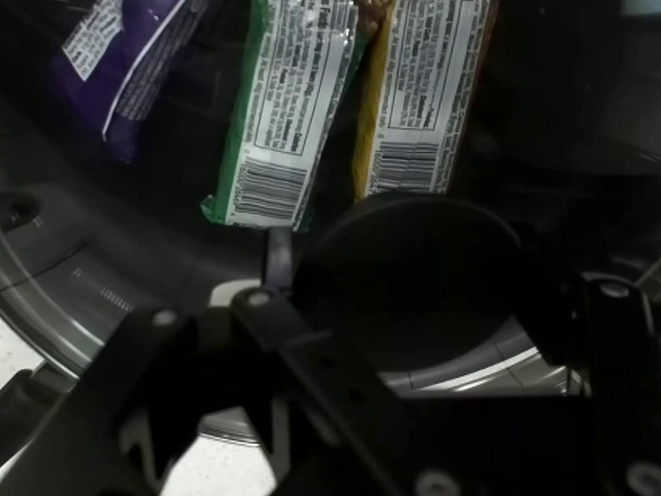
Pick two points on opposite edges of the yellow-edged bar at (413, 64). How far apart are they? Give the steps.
Physical size ≈ 3.8 cm
Edge pixels: (377, 55), (474, 80)
Size in pixels = √((474 - 377)² + (80 - 55)²) = 100 px
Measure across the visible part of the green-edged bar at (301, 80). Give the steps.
Physical size ≈ 3.7 cm
Edge pixels: (243, 70), (344, 88)
Size in pixels = √((344 - 243)² + (88 - 70)²) = 103 px
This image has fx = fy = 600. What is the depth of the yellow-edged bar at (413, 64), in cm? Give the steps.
Depth = focal length × physical size / size in pixels = 600 × 3.8 / 100 = 22.8 cm
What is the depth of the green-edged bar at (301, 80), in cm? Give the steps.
Depth = focal length × physical size / size in pixels = 600 × 3.7 / 103 = 21.6 cm
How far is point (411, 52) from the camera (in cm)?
21.7
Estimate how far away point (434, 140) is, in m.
0.24
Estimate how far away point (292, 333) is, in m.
0.11
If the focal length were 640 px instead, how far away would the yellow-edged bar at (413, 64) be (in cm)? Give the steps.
Depth = focal length × physical size / size in pixels = 640 × 3.8 / 100 = 24.3 cm
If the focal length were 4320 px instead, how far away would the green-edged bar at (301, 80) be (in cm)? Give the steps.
Depth = focal length × physical size / size in pixels = 4320 × 3.7 / 103 = 155.2 cm
